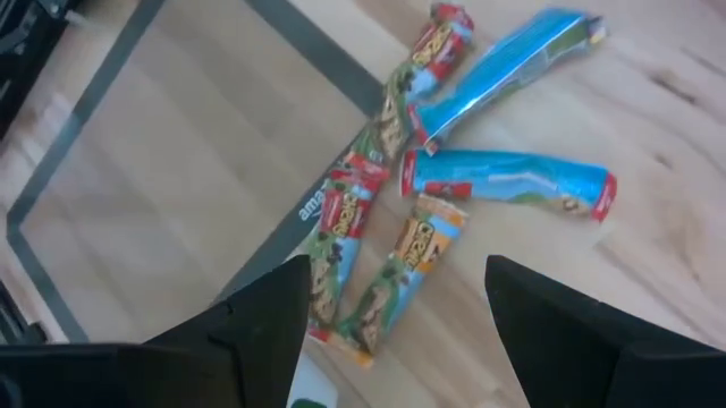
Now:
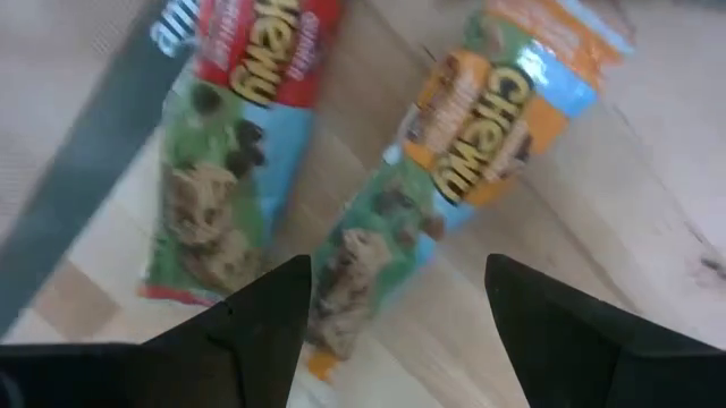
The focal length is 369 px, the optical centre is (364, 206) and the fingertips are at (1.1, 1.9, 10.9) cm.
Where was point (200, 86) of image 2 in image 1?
[320, 231]
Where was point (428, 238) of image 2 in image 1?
[403, 285]
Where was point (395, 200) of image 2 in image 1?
[391, 271]
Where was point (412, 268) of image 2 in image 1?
[399, 298]
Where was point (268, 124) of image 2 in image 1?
[344, 244]
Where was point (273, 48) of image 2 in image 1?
[347, 218]
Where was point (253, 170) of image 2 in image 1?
[337, 263]
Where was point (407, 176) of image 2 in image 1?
[396, 262]
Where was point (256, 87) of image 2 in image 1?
[341, 231]
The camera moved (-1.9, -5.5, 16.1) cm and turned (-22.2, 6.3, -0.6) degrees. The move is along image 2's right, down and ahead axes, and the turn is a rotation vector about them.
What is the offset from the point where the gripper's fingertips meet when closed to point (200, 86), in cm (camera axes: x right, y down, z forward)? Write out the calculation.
Same point in image 1: (320, 231)
Lens distortion: small
With the camera's turn undone = (320, 231) rotated by (22.2, -6.3, 0.6) degrees = (275, 82)
Shift in x = 275 - 200 = 75 px
Pixels from centre = 275 - 364 = -89 px
Depth = (focal length * move right - pixels from centre * move ahead) / shift = (369 * (-1.9) - (-89) * 16.1) / 75 = (-701.1 - (-1432.9)) / 75 = 731.8 / 75 = 9.8 cm
Right of the camera = (x - centre x) * depth / focal length = (200 - 364) * 9.8 / 369 = -4.4 cm
Down from the camera = (y - centre y) * depth / focal length = (86 - 206) * 9.8 / 369 = -3.2 cm
From the fingertips = (right, down, depth) - fingertips = (-4.4, -3.2, 9.8) - (1.1, 1.9, 10.9) = (-5.5, -5.1, -1.1) cm
Between the fingers? no
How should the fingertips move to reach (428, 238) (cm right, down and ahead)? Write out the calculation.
Same point in image 1: (403, 285)
Lens distortion: small
With the camera's turn undone = (403, 285) rotated by (22.2, -6.3, 0.6) degrees = (362, 140)
Shift in y = 140 - 238 = -98 px
Pixels from centre = 140 - 206 = -66 px
Depth = (focal length * move down - pixels from centre * move ahead) / shift = (369 * (-5.5) - (-66) * 16.1) / (-98) = (-2029.5 - (-1062.6)) / (-98) = -966.9 / (-98) = 9.9 cm
Right of the camera = (x - centre x) * depth / focal length = (428 - 364) * 9.9 / 369 = 1.7 cm
Down from the camera = (y - centre y) * depth / focal length = (238 - 206) * 9.9 / 369 = 0.9 cm
From the fingertips = (right, down, depth) - fingertips = (1.7, 0.9, 9.9) - (1.1, 1.9, 10.9) = (0.6, -1.0, -1.0) cm
Between the fingers? maybe
